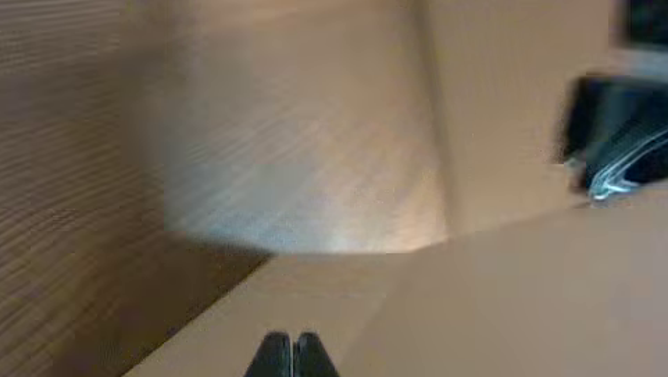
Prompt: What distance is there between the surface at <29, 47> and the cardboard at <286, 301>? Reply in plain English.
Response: The surface at <29, 47> and the cardboard at <286, 301> sit about 16.7 centimetres from each other.

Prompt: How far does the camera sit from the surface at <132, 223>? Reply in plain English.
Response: From where the picture was taken, the surface at <132, 223> is about 20.9 centimetres away.

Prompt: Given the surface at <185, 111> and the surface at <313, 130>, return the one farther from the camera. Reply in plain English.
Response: Looking at the surface at <185, 111> and the surface at <313, 130>, the one further back is the surface at <313, 130>.

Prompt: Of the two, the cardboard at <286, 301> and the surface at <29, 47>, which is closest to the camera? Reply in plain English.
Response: Between the cardboard at <286, 301> and the surface at <29, 47>, the one that comes first in depth is the surface at <29, 47>.

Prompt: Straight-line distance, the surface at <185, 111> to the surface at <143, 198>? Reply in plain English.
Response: The real-world distance between the surface at <185, 111> and the surface at <143, 198> is approximately 5.8 centimetres.

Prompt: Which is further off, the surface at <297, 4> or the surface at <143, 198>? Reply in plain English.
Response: Measured from the camera, the farther of the surface at <297, 4> and the surface at <143, 198> is the surface at <297, 4>.

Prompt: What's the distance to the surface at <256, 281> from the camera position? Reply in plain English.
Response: The surface at <256, 281> has a depth from the camera of 28.2 centimetres.

